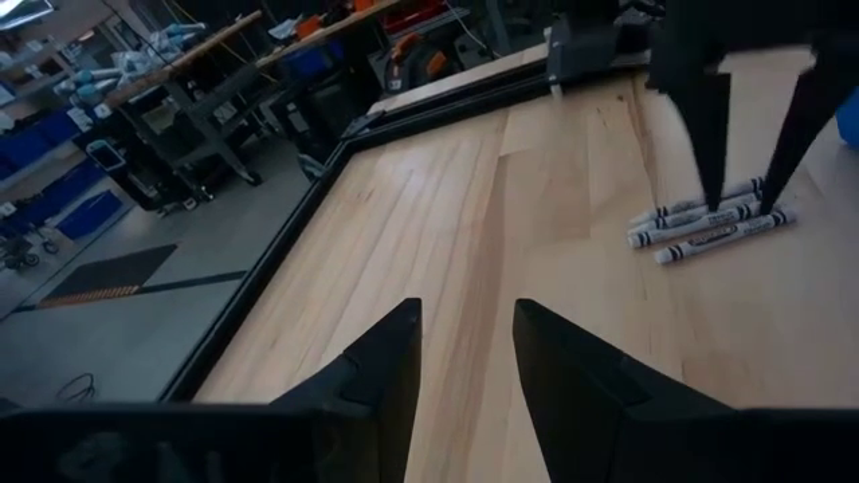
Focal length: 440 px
end effector advance needed to reach the silvery grey crayon at (729, 234) ... 16 cm.
sideways offset of the silvery grey crayon at (729, 234) from fingertips ... Right 17 cm.
